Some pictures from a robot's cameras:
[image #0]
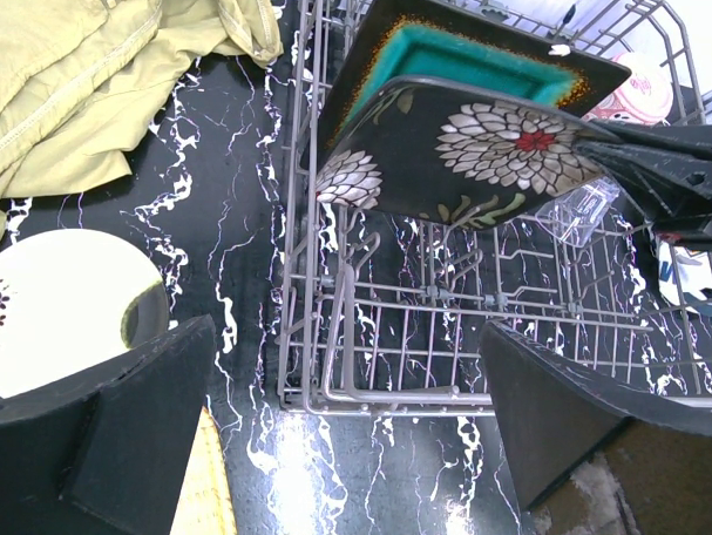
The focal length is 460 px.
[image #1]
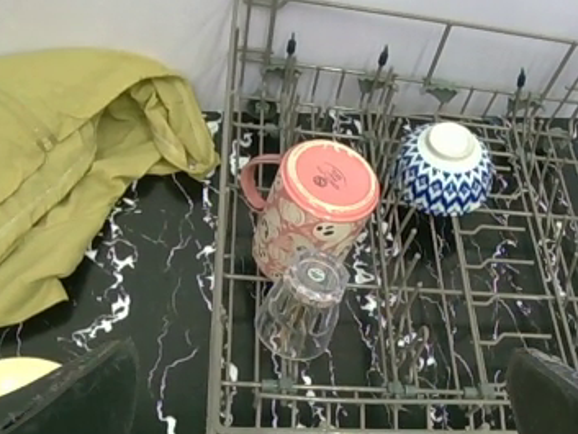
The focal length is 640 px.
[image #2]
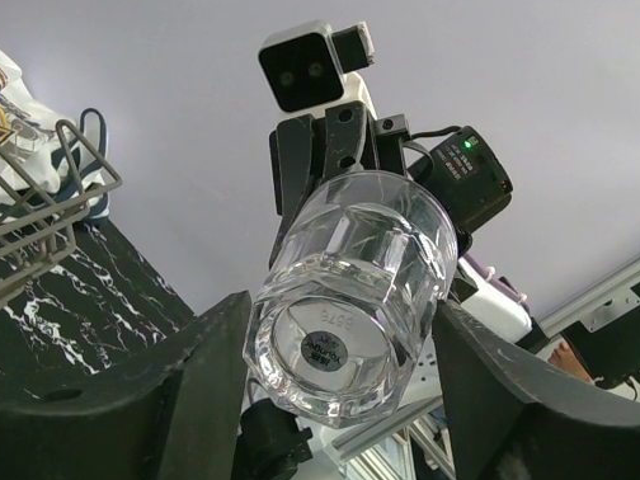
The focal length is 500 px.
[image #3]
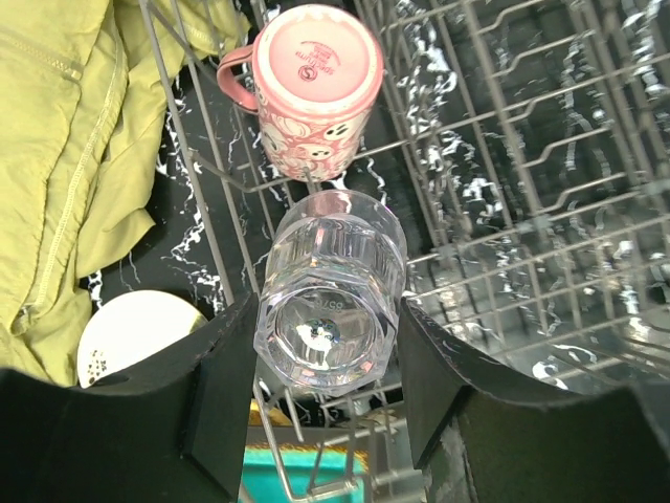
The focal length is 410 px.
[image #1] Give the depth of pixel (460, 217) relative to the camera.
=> 0.734 meters.
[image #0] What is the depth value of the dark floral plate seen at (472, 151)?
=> 0.336 meters.
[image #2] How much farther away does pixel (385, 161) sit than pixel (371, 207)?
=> 0.119 meters.
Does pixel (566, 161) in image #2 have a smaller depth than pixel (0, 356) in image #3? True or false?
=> False.
